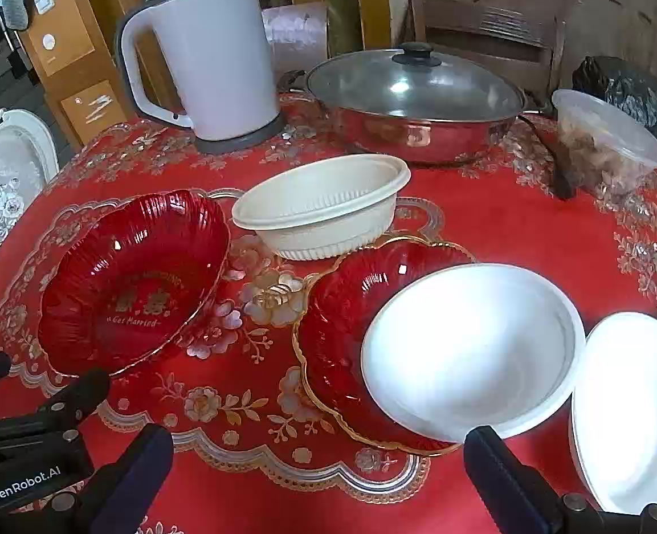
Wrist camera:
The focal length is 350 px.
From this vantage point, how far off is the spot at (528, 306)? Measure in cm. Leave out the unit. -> 19.9
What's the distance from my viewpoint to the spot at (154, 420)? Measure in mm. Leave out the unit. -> 220
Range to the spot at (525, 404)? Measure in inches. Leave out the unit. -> 6.3
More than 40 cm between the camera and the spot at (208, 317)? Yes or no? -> No
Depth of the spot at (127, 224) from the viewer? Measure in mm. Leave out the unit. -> 311
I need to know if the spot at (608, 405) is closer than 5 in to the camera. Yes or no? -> No
